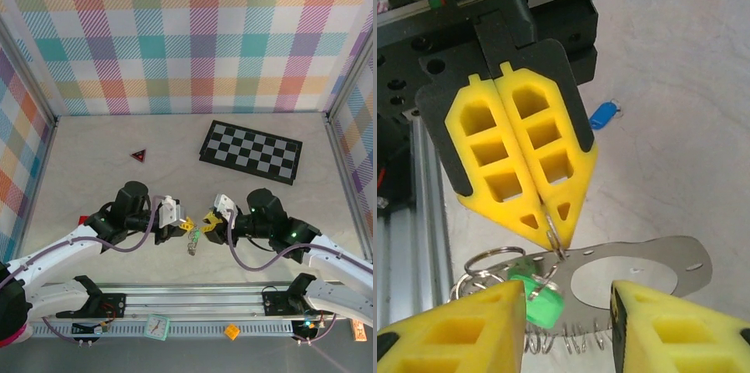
[request] Compared with the jaws, is the blue key @ 605,114 on the left or the right?
[A] right
[B] left
[reply] A
[request] how far in front of the tool tip is the blue key @ 605,114, along the approach
[A] 64.4 centimetres
[B] 34.1 centimetres
[reply] B
